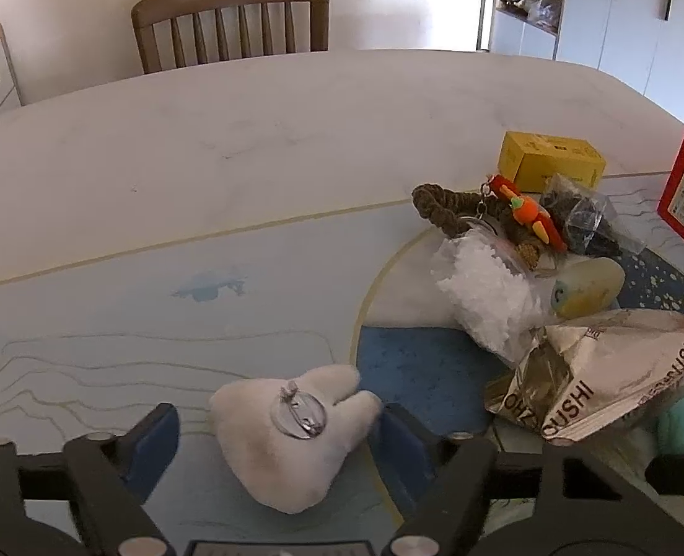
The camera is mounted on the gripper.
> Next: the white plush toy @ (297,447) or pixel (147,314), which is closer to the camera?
The white plush toy @ (297,447), by the look of it.
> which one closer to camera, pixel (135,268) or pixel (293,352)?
Closer: pixel (293,352)
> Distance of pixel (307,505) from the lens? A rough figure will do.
Roughly 13 centimetres.
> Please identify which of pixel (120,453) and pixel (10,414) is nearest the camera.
Looks like pixel (120,453).
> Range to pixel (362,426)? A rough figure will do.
14 centimetres or so.
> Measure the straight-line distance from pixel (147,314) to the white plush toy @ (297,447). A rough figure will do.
Estimated: 11 centimetres.
